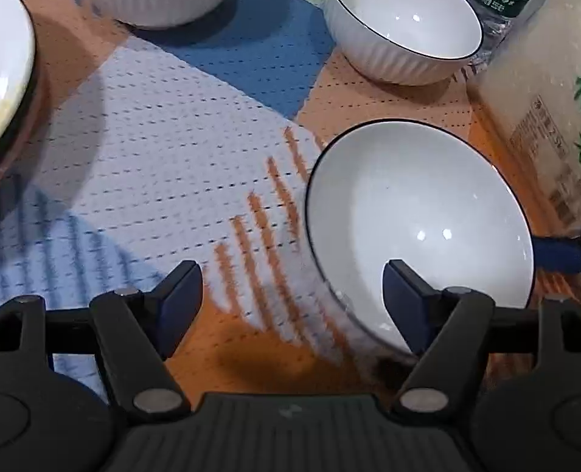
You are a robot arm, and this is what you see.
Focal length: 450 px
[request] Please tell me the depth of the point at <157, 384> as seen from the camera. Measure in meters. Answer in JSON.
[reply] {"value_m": 0.070}
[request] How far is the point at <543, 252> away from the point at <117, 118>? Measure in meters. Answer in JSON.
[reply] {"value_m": 0.246}
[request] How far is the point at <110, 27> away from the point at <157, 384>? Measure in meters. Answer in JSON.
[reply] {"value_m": 0.277}
